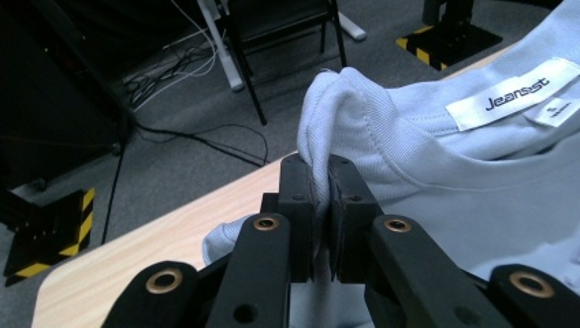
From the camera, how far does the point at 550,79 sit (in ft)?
0.345

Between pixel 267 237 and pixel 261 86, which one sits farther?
pixel 261 86

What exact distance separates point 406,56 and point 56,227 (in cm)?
195.5

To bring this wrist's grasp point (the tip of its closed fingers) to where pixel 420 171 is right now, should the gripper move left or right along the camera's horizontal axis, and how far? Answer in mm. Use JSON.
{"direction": "right", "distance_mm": 34}

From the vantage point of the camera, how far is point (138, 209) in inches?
53.47

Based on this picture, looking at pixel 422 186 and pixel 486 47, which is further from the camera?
pixel 486 47

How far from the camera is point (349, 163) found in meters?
0.096

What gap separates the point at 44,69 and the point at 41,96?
142 millimetres

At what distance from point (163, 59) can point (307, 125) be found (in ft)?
8.193

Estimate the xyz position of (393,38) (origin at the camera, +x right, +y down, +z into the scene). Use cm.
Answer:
(60.3, -73.4, 173.0)

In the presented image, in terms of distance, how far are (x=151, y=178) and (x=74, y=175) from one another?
0.541 m

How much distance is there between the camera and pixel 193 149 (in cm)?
154.2

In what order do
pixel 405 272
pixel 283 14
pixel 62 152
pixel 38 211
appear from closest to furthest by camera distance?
1. pixel 405 272
2. pixel 283 14
3. pixel 38 211
4. pixel 62 152

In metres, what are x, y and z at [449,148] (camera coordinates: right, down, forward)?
(0.053, -0.005, 0.098)

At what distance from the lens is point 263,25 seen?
3.983ft

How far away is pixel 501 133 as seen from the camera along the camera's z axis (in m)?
0.100

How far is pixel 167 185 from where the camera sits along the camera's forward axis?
1417 millimetres

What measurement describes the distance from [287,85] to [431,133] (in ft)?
5.381

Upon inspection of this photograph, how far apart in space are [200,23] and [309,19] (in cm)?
130.5

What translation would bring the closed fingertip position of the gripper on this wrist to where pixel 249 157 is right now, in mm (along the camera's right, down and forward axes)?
(-200, -38, 1286)

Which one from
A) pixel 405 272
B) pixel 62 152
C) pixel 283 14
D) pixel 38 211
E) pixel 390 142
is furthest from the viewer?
pixel 62 152

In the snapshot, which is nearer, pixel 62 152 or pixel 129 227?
pixel 129 227

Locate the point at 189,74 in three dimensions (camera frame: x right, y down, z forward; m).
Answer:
(-0.705, -0.629, 2.073)

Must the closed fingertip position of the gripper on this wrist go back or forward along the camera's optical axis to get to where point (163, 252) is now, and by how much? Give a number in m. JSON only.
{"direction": "forward", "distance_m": 0.244}

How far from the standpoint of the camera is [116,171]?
1.578 meters

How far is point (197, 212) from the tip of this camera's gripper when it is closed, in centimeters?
30.5

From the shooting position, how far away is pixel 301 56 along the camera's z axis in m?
1.831
